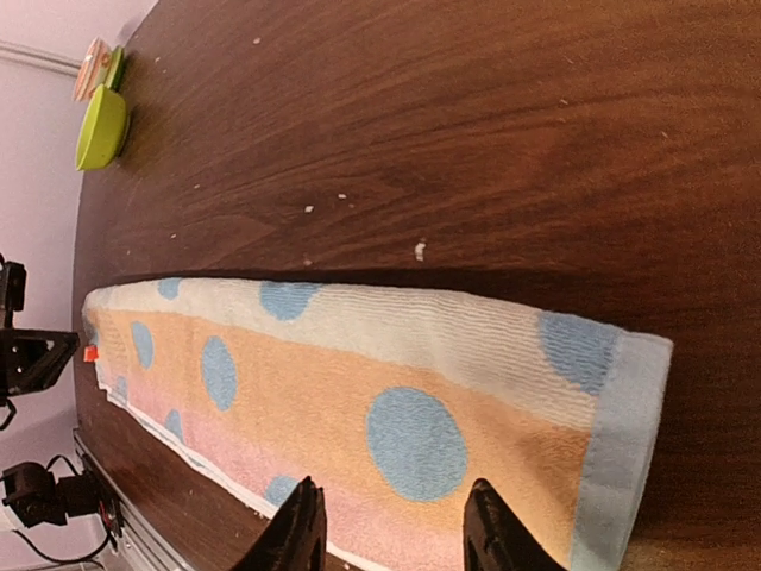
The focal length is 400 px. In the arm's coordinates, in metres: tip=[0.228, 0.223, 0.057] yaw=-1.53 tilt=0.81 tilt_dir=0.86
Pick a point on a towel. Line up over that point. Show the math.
Towel: pixel (395, 395)
Where the gripper would land: (464, 457)
Offset right in the picture ≈ -0.027 m
Offset up in the picture ≈ 0.020 m
Picture right, in the arm's axes = (cos(yaw), sin(yaw)) = (cos(-1.53), sin(-1.53)) = (0.041, -0.999)
Picture up, in the arm's axes = (-sin(yaw), cos(yaw)) = (0.999, 0.041)
Move = offset right * picture right + offset up * picture up = -0.027 * (0.041, -0.999) + 0.020 * (0.999, 0.041) = (0.019, 0.028) m
New position = tip + move = (0.228, 0.223) + (0.019, 0.028) = (0.247, 0.251) m
Distance to move = sqrt(0.019^2 + 0.028^2) = 0.034 m
Lined up before the move (within 0.02 m)? 0.034 >= 0.02, so no
